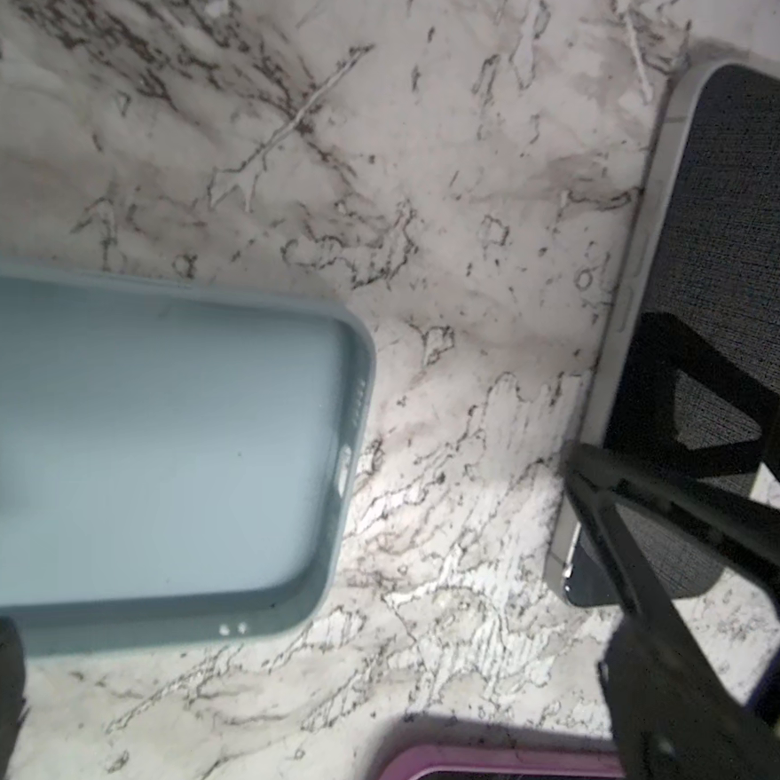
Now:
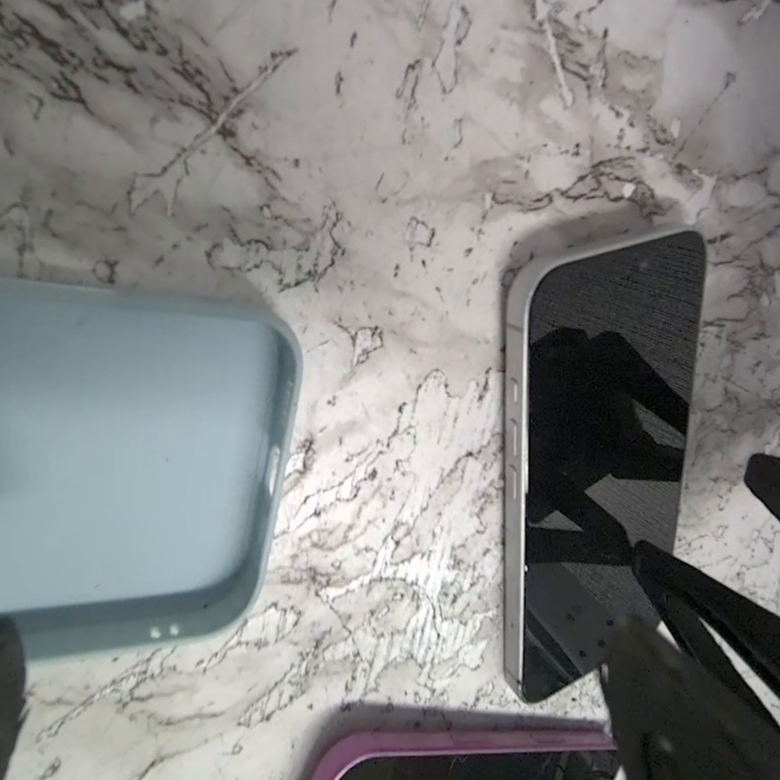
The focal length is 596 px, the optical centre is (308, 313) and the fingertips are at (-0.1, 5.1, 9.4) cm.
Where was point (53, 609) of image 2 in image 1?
[125, 601]
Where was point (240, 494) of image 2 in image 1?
[310, 493]
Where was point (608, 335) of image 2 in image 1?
[689, 333]
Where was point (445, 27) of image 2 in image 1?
[524, 20]
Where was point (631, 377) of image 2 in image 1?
[716, 377]
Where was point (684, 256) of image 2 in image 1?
[771, 257]
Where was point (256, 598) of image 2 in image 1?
[324, 600]
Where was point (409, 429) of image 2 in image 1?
[479, 433]
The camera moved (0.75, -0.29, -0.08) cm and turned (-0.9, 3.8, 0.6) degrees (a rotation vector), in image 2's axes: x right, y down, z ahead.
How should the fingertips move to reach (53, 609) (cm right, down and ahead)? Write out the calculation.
Match in image 1: (125, 601)
Lens distortion: small
Corrected for the turn = (125, 601) rotated by (0.9, -3.8, -0.6) degrees = (85, 598)
Disparity in x = 85 - 53 = 32 px
Pixels from centre = 85 - 308 = -223 px
Depth = (focal length * move right - pixels from centre * move ahead) / disparity = (596 * 0.75 - (-223) * (-0.08)) / 32 = (447 - 17.84) / 32 = 429.16 / 32 = 13.4 cm
Right of the camera ≈ -5.7 cm
Down from the camera ≈ 6.2 cm
Offset = (right, down, depth) - fingertips = (-5.7, 6.2, 13.4) - (-0.1, 5.1, 9.4) = (-5.6, 1.1, 4.0) cm
Between the fingers? no
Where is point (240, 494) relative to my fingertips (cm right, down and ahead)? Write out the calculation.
Match in image 1: (310, 493)
Lens distortion: small
Corrected for the turn = (310, 493) rotated by (0.9, -3.8, -0.6) degrees = (272, 483)
Disparity in x = 272 - 240 = 32 px
Pixels from centre = 272 - 308 = -36 px
Depth = (focal length * move right - pixels from centre * move ahead) / disparity = (596 * 0.75 - (-36) * (-0.08)) / 32 = (447 - 2.88) / 32 = 444.12 / 32 = 13.9 cm
Right of the camera ≈ -1.6 cm
Down from the camera ≈ 4.0 cm
Offset = (right, down, depth) - fingertips = (-1.6, 4.0, 13.9) - (-0.1, 5.1, 9.4) = (-1.5, -1.1, 4.5) cm
Between the fingers? no
